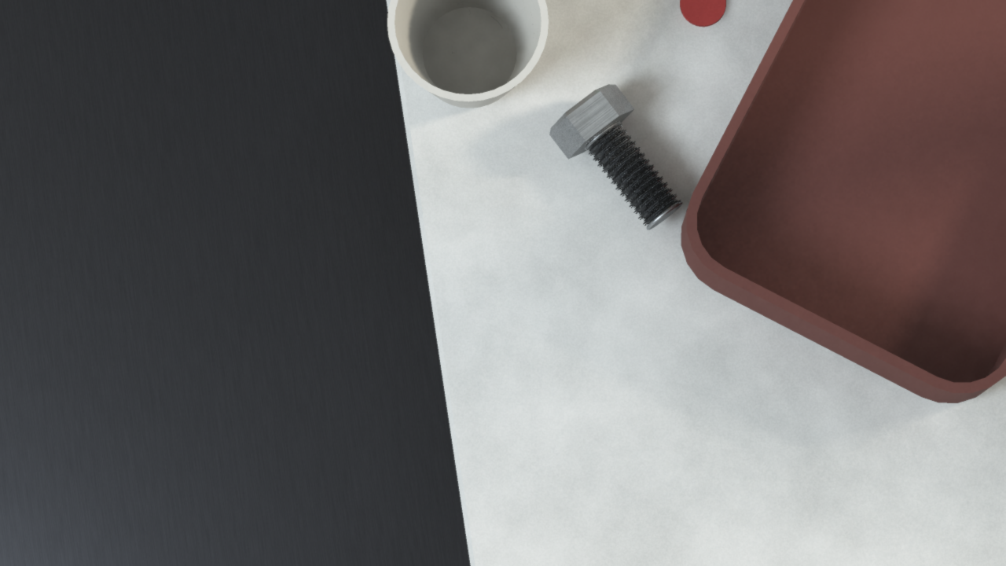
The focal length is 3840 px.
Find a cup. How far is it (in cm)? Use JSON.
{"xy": [468, 45], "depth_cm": 166.6}
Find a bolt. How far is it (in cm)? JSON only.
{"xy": [614, 152], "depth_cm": 164.3}
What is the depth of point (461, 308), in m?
1.656
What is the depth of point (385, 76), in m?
2.504
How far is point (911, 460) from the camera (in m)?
1.648
